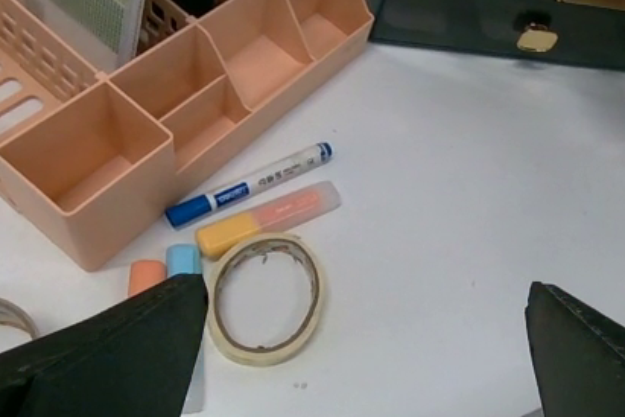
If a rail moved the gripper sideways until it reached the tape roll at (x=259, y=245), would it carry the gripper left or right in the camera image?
left
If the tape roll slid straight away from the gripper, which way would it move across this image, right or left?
left
